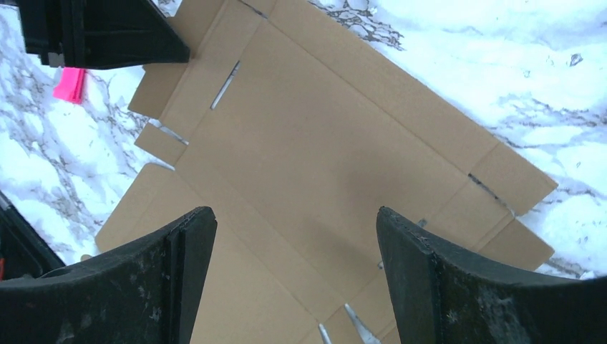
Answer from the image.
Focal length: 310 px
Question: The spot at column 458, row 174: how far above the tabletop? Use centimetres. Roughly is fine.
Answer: About 0 cm

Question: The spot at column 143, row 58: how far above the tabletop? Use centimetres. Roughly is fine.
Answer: About 6 cm

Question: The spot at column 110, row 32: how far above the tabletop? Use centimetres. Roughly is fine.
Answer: About 9 cm

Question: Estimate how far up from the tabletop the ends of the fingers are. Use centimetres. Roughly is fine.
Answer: About 10 cm

